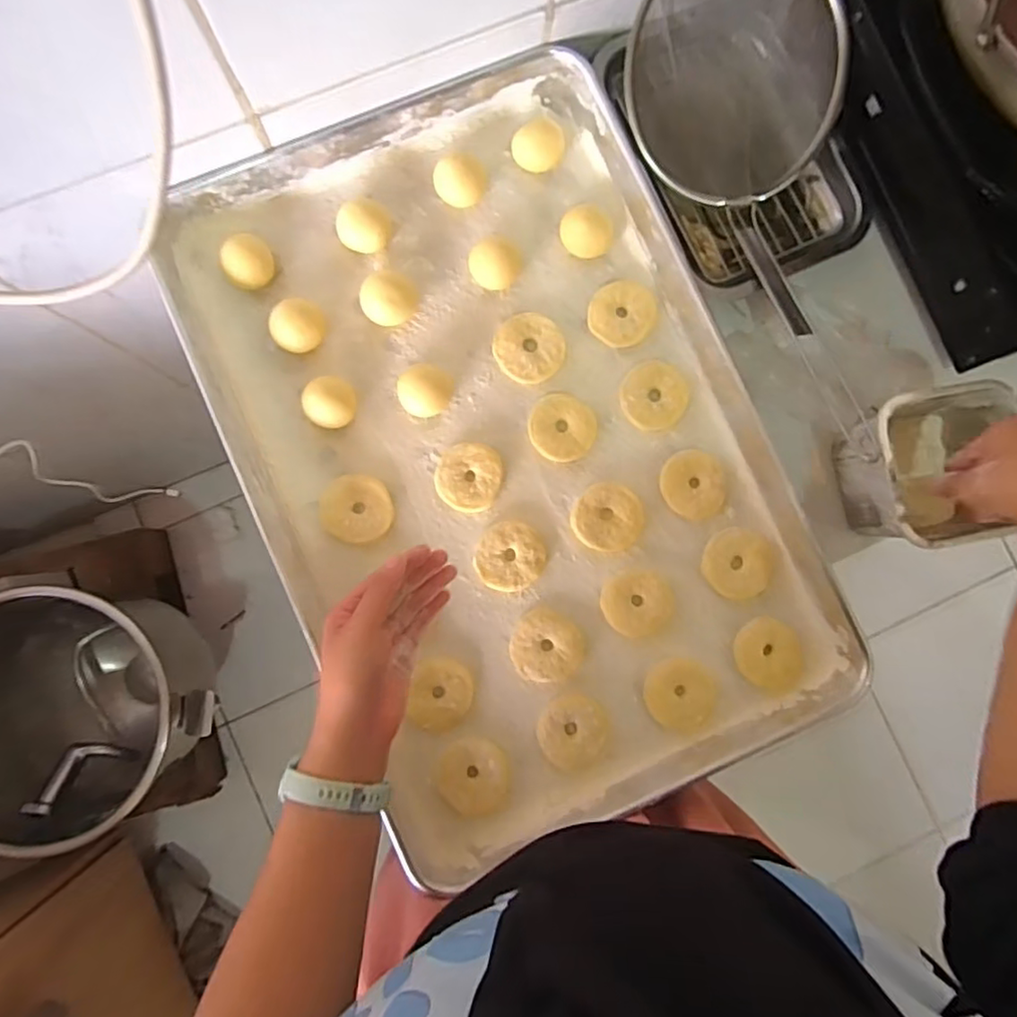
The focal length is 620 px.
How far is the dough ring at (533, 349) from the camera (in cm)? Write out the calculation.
Edges: (491, 348), (566, 348)
Real span ≈ 6.6 cm
Apparent span = 566 - 491 = 75 px
Distance = focal length · real span / apparent span = 620 · 6.6 / 75 = 54.6 cm
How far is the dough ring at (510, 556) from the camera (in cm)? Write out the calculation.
Edges: (473, 556), (547, 556)
Real span ≈ 6.4 cm
Apparent span = 547 - 473 = 74 px
Distance = focal length · real span / apparent span = 620 · 6.4 / 74 = 53.6 cm
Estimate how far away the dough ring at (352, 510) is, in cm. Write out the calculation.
Edges: (318, 510), (395, 510)
Real span ≈ 6.5 cm
Apparent span = 395 - 318 = 77 px
Distance = focal length · real span / apparent span = 620 · 6.5 / 77 = 52.3 cm
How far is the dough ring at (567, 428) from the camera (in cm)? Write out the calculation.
Edges: (527, 428), (598, 428)
Real span ≈ 6.2 cm
Apparent span = 598 - 527 = 71 px
Distance = focal length · real span / apparent span = 620 · 6.2 / 71 = 54.1 cm
